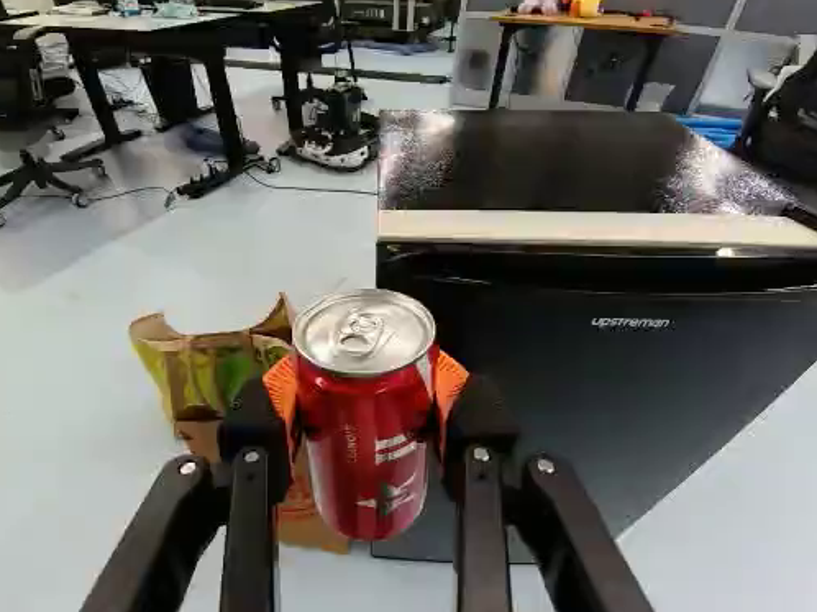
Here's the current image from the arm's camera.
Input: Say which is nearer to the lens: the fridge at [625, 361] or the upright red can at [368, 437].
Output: the upright red can
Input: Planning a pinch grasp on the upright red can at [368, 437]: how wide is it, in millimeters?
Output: 48 mm
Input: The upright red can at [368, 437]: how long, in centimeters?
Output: 11.0 cm
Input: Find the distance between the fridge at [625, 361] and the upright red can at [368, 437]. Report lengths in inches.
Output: 14.4 in
